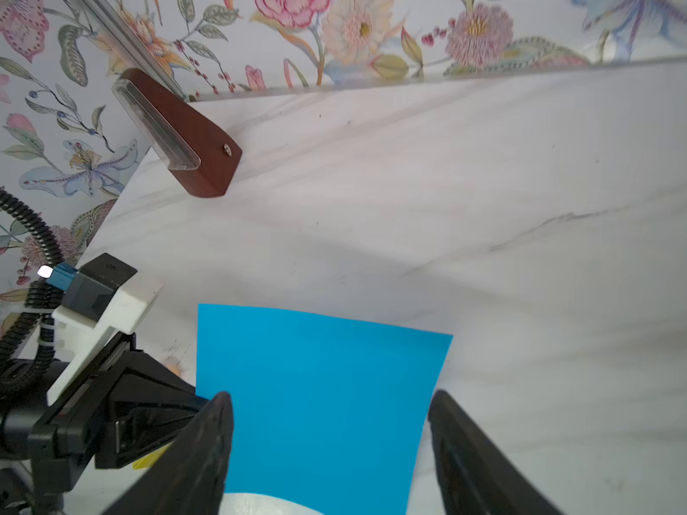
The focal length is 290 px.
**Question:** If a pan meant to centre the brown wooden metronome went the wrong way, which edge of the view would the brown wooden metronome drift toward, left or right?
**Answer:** left

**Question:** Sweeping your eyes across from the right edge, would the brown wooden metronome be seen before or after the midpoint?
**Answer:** after

